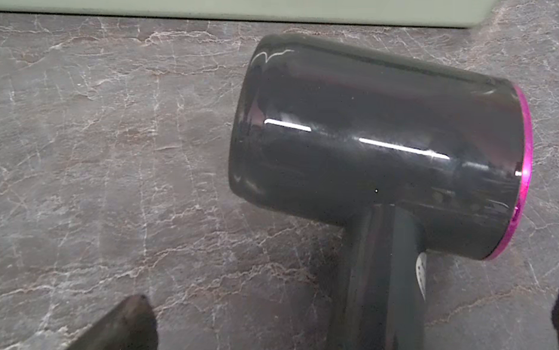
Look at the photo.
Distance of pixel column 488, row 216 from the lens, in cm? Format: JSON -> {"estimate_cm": 11}
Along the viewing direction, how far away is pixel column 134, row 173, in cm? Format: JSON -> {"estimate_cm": 21}
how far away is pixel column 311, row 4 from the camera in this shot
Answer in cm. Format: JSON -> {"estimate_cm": 24}
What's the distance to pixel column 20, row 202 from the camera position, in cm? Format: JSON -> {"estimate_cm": 20}
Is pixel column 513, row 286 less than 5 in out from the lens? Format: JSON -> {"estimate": false}
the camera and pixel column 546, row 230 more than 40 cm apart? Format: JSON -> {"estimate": false}
